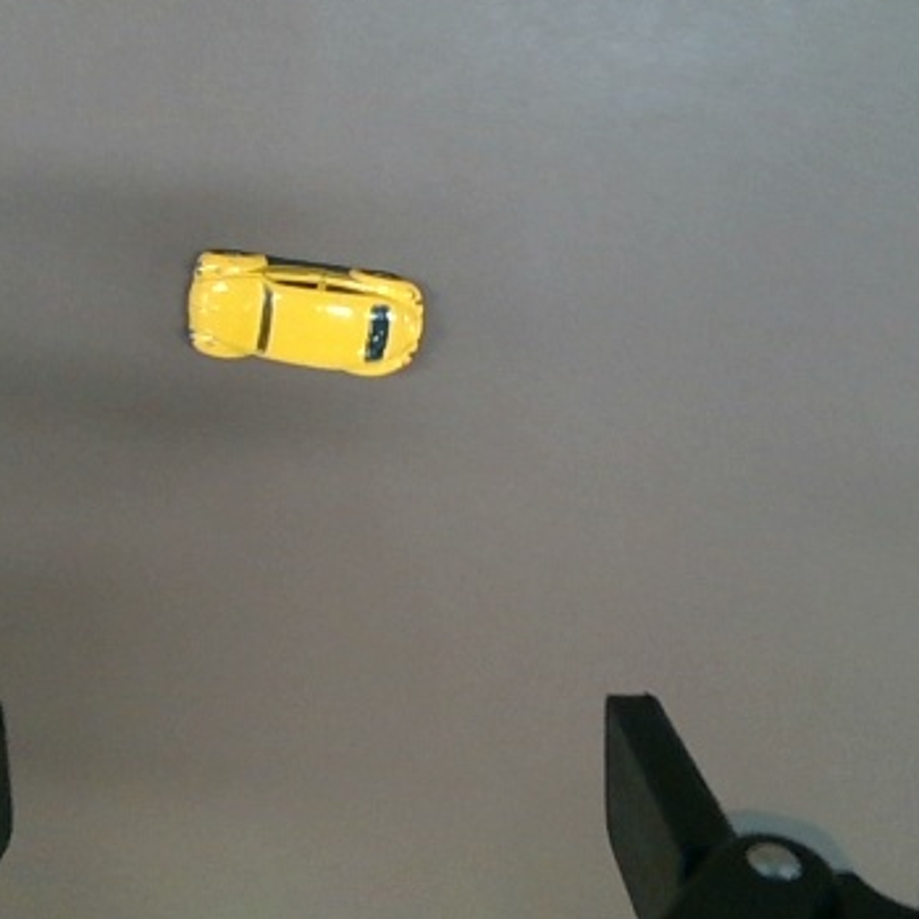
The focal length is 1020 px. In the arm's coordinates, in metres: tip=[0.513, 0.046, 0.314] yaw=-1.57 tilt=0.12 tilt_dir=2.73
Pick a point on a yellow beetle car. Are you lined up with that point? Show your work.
Yellow beetle car: pixel (345, 319)
Where the gripper would land: (376, 333)
Gap right in the picture ≈ -0.013 m
Gap up in the picture ≈ 0.008 m
Picture right, in the arm's axes = (cos(yaw), sin(yaw)) = (cos(-1.57), sin(-1.57)) = (0.001, -1.000)
Picture up, in the arm's axes = (-sin(yaw), cos(yaw)) = (1.000, 0.001)
Move = gap right × picture right + gap up × picture up = -0.013 × (0.001, -1.000) + 0.008 × (1.000, 0.001) = (0.008, 0.013) m
Goal = tip + move = (0.513, 0.046) + (0.008, 0.013) = (0.521, 0.059) m
Length of the move = √(0.008² + 0.013²) = 0.015 m
Lined up (within 0.02 m)? 0.015 < 0.02, so yes
